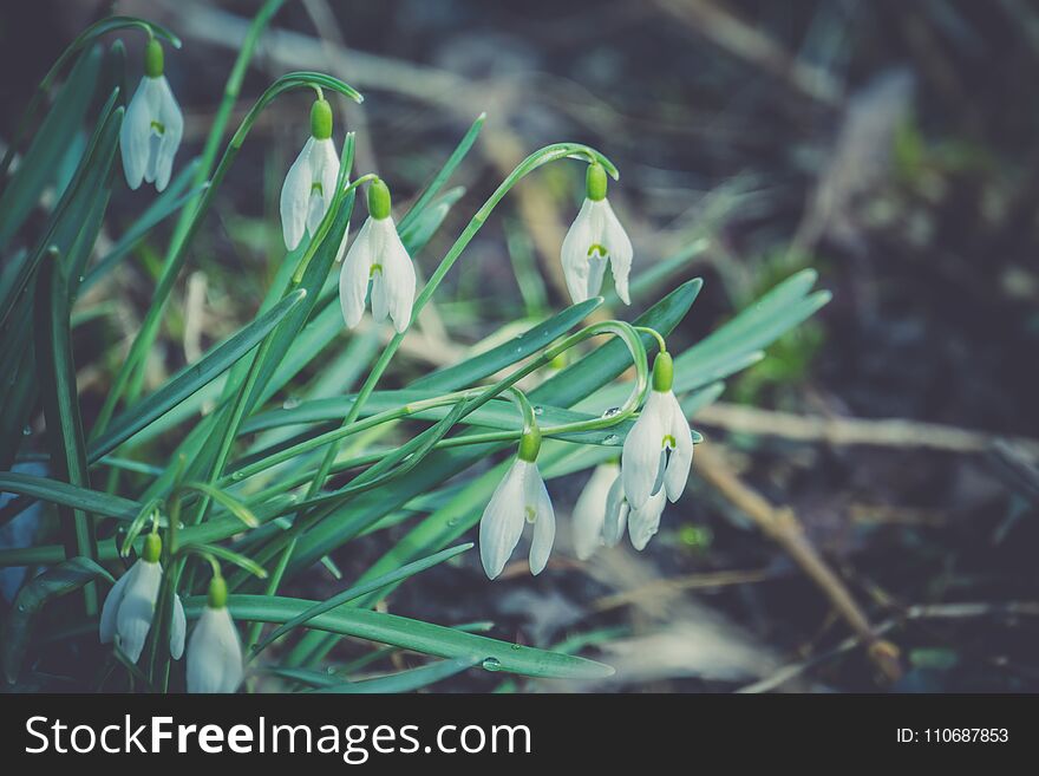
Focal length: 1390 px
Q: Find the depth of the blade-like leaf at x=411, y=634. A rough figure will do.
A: Approx. 269mm.
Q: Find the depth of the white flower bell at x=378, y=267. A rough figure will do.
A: Approx. 259mm.
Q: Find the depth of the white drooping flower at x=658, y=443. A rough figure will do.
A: Approx. 248mm.
